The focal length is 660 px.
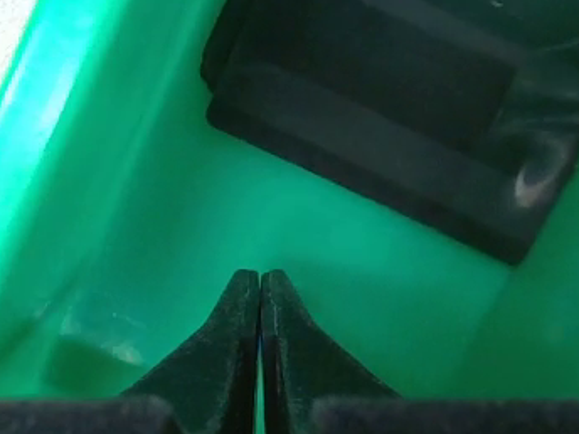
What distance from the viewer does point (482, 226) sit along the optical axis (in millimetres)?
167

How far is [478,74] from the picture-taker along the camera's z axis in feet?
0.526

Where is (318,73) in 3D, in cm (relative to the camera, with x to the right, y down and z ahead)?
(0.7, -3.4, 15.7)

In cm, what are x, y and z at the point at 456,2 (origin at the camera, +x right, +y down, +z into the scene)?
(4.0, -5.1, 15.7)

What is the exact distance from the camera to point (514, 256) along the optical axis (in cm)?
16.9

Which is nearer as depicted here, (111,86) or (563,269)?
(111,86)

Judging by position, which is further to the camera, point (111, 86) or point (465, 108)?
point (465, 108)

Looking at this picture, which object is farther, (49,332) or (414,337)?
(414,337)

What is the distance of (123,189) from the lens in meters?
0.157

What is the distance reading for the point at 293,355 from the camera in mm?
94

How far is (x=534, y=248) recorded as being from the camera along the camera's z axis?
167 millimetres

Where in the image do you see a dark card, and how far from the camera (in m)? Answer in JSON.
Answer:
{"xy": [423, 79], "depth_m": 0.159}

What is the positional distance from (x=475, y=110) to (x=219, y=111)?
6.2cm

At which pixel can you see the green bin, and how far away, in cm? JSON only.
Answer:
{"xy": [54, 105], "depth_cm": 8.4}

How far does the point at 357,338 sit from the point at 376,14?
0.264 feet

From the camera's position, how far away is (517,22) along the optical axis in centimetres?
15.9

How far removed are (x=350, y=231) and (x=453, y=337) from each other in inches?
1.54

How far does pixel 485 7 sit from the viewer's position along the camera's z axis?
6.22 inches

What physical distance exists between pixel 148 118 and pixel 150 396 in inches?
3.46
